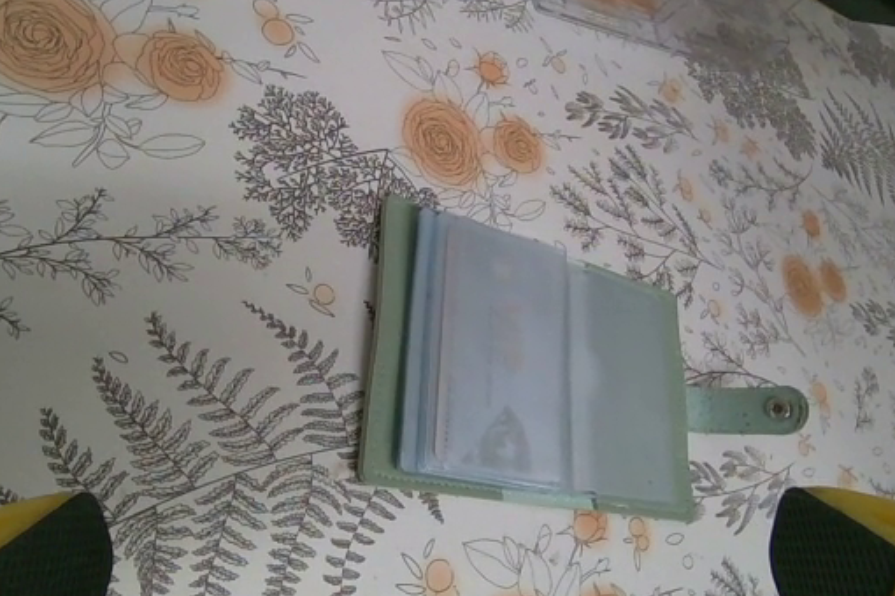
How much lateral travel brings the tool tip in line with the card holder at column 534, row 379? A rough figure will do. Don't use digits.
Answer: four centimetres to the right
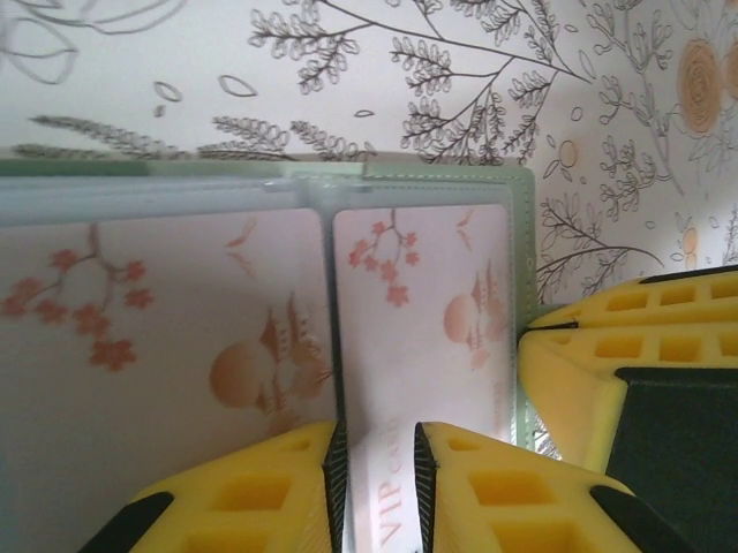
How much lateral travel brings the tool tip in line with the pink credit card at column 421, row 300? A rough figure will do. Don't use digits.
Answer: one centimetre to the right
